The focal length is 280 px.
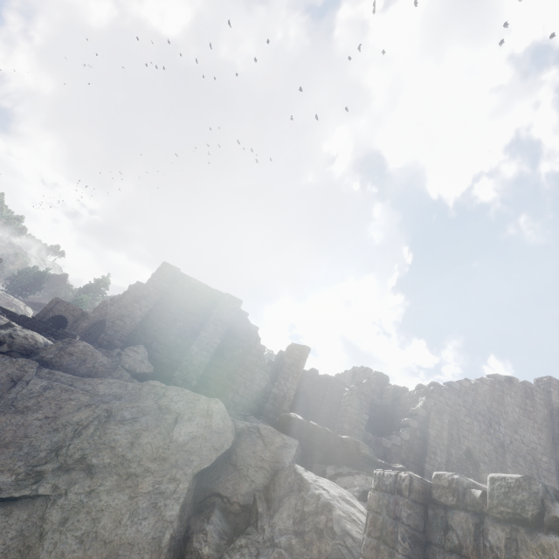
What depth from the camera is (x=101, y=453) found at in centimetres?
903

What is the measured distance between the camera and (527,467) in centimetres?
1808

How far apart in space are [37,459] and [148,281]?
1076 cm

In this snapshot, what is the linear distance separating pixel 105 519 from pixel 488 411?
74.4 ft

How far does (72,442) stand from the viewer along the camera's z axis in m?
9.15

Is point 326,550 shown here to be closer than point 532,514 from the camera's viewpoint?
No

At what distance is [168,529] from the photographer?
7660 mm

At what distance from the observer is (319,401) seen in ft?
71.7

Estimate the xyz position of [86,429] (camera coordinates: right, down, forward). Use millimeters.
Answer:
(-6614, 5121, 9555)

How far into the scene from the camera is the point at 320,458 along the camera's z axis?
12.6 meters

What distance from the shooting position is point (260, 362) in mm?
17266

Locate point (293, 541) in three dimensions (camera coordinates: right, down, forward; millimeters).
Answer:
(368, 6705, 7141)

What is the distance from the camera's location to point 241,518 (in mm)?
8844

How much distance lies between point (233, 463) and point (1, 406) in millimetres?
8388

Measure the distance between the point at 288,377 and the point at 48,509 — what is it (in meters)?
11.5

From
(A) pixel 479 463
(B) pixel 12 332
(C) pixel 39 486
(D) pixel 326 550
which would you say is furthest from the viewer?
(A) pixel 479 463

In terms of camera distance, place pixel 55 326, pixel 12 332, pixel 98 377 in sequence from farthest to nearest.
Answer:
pixel 55 326, pixel 12 332, pixel 98 377

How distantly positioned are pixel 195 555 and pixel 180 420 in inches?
159

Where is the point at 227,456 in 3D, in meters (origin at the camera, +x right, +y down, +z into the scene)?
(-1.92, 6.54, 10.33)

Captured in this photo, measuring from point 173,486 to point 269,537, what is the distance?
10.5 ft

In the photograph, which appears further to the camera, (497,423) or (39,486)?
(497,423)

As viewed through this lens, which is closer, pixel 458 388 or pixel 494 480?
pixel 494 480

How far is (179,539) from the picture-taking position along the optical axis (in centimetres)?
779
